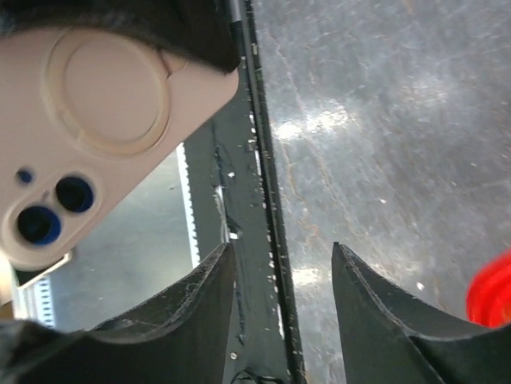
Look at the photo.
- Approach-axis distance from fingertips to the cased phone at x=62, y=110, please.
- The cased phone at x=62, y=110 lies ahead of the gripper tips, along the gripper axis, by 3.7cm.
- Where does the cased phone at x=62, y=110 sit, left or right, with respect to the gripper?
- Relative to the gripper, the cased phone at x=62, y=110 is on the left.
